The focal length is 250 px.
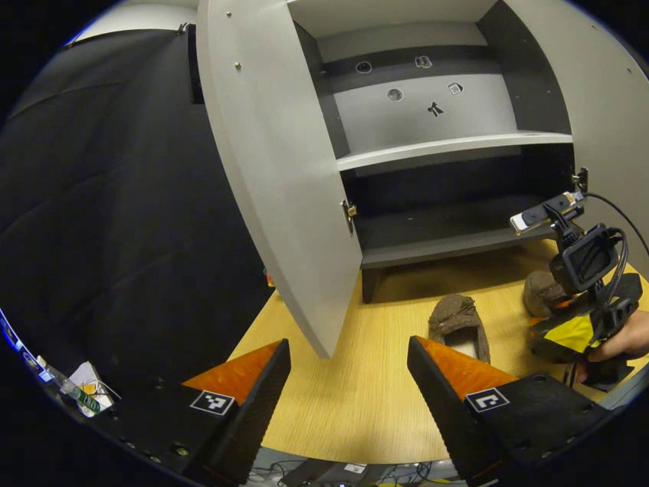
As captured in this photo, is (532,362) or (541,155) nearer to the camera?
(532,362)

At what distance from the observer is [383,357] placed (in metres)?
0.392

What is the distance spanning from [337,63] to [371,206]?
521 mm

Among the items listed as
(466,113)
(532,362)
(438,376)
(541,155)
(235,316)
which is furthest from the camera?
(235,316)

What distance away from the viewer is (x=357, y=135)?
2.112 feet

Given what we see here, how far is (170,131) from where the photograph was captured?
68.7 cm

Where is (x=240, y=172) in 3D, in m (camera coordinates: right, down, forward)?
(-0.064, -0.059, 0.170)

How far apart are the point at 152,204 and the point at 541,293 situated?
3.435ft

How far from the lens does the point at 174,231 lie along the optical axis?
75.0 cm

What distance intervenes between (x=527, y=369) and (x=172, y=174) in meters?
1.107

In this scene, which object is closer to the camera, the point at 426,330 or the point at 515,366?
the point at 515,366

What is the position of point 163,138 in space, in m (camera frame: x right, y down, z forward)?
(-0.603, -0.417, 0.673)

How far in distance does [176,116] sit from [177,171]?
0.833 ft

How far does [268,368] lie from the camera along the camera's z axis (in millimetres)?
110

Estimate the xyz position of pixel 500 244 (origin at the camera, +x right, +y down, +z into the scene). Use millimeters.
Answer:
(323, 5, 368)

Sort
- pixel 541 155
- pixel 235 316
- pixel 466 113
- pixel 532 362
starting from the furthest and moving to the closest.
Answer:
pixel 235 316
pixel 466 113
pixel 541 155
pixel 532 362

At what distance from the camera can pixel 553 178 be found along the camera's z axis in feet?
1.198

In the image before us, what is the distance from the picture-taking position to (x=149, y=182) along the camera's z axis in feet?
2.163

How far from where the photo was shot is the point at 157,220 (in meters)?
0.698

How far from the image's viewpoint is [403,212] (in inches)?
25.75

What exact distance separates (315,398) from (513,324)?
38.8 cm

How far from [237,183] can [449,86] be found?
2.321 feet

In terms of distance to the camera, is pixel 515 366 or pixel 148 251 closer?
pixel 515 366
